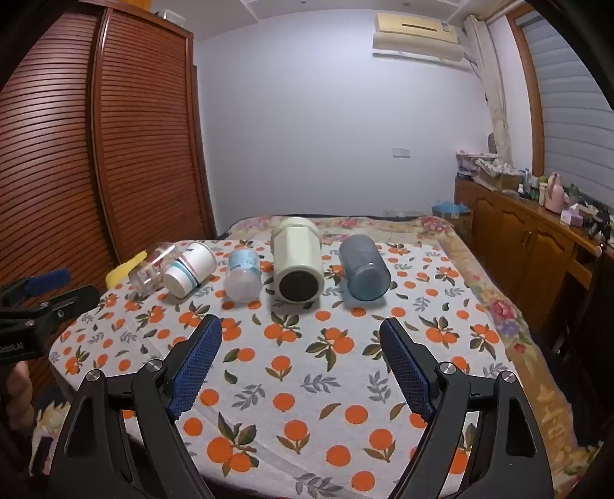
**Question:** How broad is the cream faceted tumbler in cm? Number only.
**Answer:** 6.7

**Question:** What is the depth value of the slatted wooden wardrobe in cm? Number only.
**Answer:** 72.4

